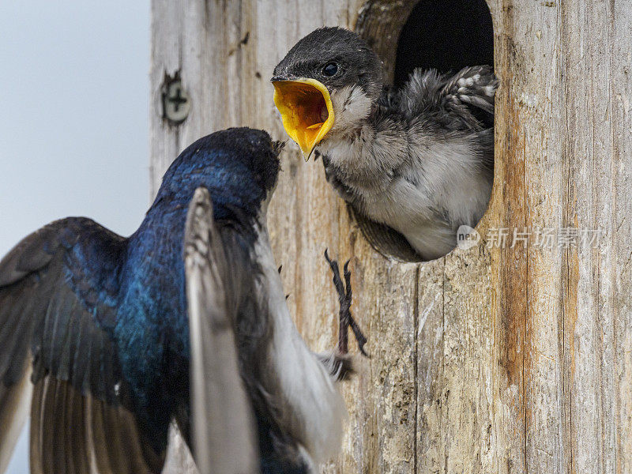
Input: Roughly how far is the metal screw located at column 174, row 99 from the spot at column 449, row 284 in the actual scene (cm)?
Output: roughly 9.4 cm
Input: Tell me the distance from the viewpoint to the metal screw located at column 174, row 99. I need it in cm.
Output: roughly 31.6 cm
Input: Not the pixel distance, the real one: how far is the spot at column 48, row 381 from the spot at column 26, row 250 (cm)?
Output: roughly 2.7 cm
Input: What's the z-distance of the spot at column 449, row 284 from the camera (cm)?
Output: roughly 26.6 cm
Input: Please tell me the depth of the spot at column 48, row 381 as seen from the camera. I need it in cm.
Output: roughly 24.8 cm
